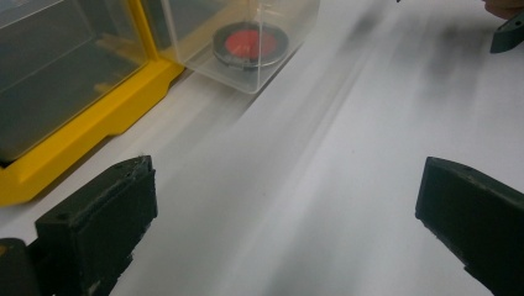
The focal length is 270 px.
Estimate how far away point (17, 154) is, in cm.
15.5
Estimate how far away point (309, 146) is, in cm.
19.9
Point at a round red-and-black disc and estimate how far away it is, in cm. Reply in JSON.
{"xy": [250, 46], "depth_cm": 16.5}
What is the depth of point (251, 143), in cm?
19.8
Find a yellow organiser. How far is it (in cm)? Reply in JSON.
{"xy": [88, 74], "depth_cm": 20.2}
